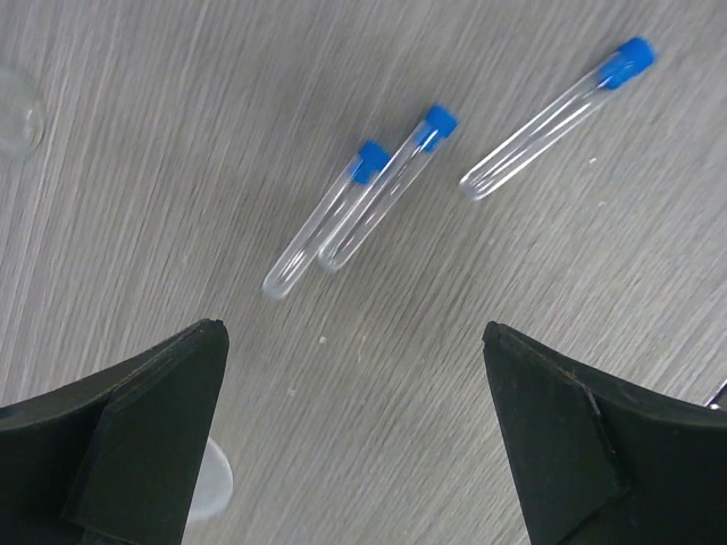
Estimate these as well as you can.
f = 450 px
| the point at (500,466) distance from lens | 0.23m |
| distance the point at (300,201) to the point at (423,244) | 0.06m |
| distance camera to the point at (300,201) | 0.20m |
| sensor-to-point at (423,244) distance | 0.20m |
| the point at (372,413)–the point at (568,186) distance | 0.14m |
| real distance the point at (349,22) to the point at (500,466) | 0.22m |
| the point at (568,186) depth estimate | 0.19m |
